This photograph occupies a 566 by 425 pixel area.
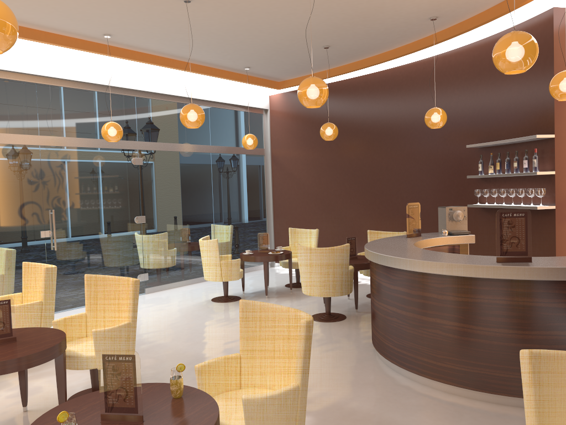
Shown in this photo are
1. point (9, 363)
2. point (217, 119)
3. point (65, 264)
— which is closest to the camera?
point (9, 363)

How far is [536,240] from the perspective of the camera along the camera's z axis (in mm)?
6346

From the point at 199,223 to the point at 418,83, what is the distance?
469 cm

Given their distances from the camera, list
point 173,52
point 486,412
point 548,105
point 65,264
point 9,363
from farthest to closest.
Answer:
point 173,52
point 65,264
point 548,105
point 486,412
point 9,363

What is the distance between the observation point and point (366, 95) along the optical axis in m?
9.09

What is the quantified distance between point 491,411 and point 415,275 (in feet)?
3.83

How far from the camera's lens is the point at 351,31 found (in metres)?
7.17

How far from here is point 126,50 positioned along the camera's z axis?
7641 millimetres

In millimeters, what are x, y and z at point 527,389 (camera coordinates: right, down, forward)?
(1022, 738, 2047)

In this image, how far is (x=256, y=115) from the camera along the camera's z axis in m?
10.6

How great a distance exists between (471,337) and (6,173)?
6.29m

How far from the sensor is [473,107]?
7.31 m

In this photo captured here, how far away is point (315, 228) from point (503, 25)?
5070mm

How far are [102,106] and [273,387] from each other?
20.5 feet

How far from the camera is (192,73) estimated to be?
888 cm

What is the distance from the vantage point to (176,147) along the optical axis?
8.98 metres

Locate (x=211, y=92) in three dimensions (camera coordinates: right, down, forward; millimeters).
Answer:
(-1382, -2328, 9537)

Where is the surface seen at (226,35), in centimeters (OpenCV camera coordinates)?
(-82, -258, 716)

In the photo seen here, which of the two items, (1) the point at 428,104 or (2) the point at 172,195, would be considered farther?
(2) the point at 172,195

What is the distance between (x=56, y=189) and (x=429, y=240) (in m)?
5.40

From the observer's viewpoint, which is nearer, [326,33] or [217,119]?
[326,33]

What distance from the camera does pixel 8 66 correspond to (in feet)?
22.2

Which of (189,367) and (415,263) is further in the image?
(189,367)
